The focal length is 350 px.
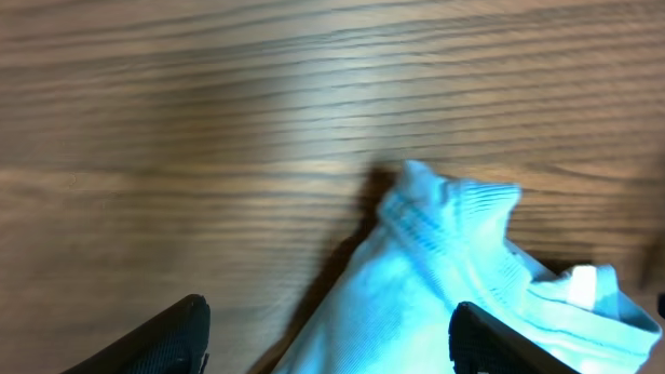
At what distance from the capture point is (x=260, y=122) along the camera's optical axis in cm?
16.2

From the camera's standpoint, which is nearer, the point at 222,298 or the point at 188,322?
the point at 188,322

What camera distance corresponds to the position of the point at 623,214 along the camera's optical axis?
209mm

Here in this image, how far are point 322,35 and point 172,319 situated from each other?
133 mm

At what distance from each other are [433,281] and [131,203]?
138 millimetres

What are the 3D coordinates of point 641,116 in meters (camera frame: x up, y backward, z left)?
(0.041, -0.199, -0.177)

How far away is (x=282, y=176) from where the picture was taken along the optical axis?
0.552 ft

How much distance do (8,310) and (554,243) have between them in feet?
0.924

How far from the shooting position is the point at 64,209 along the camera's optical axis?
0.503ft

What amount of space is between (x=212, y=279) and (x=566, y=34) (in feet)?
0.723

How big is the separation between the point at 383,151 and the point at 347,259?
0.059 metres

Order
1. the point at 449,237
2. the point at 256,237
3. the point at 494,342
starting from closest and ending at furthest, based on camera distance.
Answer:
1. the point at 494,342
2. the point at 449,237
3. the point at 256,237

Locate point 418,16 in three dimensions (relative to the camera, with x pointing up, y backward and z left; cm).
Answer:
(8.1, -16.7, -4.1)

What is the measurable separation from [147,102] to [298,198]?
0.260ft

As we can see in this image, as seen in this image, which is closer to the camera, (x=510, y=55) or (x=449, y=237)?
(x=449, y=237)

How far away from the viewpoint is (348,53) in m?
0.164

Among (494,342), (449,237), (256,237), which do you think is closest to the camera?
(494,342)

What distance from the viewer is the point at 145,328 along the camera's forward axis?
0.235 feet

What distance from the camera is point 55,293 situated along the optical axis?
15.9 cm

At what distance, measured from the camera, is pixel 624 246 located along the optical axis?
8.41 inches

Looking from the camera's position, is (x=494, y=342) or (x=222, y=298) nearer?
(x=494, y=342)

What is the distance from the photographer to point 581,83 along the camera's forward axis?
189mm

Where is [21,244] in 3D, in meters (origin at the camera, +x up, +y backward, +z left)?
(-0.025, -0.153, 0.137)
